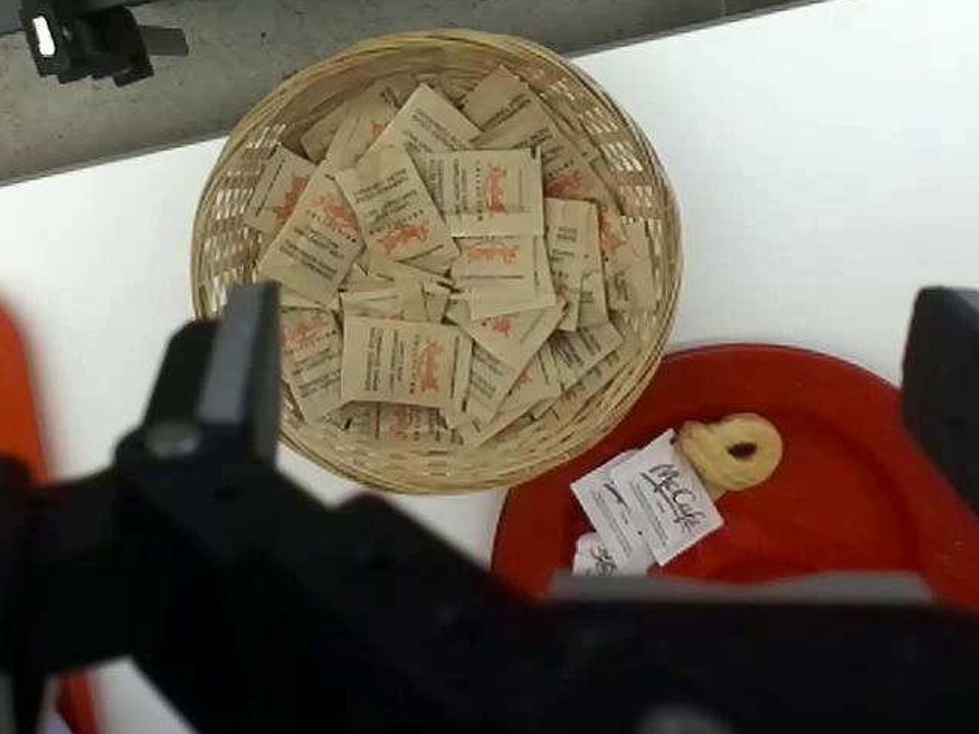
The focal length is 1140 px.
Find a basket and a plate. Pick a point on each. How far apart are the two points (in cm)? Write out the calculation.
Basket: pixel (655, 221), depth ≈ 51.0 cm
Plate: pixel (868, 514), depth ≈ 61.9 cm
Gap across the image ≈ 21.5 cm
Depth gap = 61.9 − 51.0 = 10.9 cm
Straight-line distance = √(gap across the image² + depth gap²) = √(21.5² + 10.9²) = 24.1 cm
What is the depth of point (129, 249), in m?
0.628
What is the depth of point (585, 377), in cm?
55.4
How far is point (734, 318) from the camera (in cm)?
60.9
